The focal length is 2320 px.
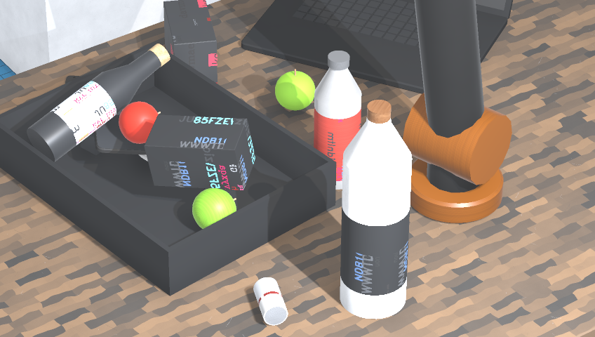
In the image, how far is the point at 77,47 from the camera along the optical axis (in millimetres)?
4645

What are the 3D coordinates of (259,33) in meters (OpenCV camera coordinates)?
(-0.058, -0.208, 3.575)

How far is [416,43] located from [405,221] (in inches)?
24.81

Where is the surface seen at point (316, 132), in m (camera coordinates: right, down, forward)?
(0.026, -0.051, 3.240)

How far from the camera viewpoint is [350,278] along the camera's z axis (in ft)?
9.928

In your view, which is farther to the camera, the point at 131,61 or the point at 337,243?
the point at 131,61

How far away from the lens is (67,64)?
138.77 inches

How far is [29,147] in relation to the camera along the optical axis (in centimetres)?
322.6

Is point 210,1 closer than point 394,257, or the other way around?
point 394,257

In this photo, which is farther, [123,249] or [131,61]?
[131,61]

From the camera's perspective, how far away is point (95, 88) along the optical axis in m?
3.255

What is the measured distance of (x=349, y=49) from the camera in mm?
3540

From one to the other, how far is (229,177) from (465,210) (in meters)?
0.331

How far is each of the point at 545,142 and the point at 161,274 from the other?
640 mm

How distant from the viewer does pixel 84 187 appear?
10.344 ft

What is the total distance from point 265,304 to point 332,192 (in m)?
0.262

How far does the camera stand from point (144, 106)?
324.6 centimetres
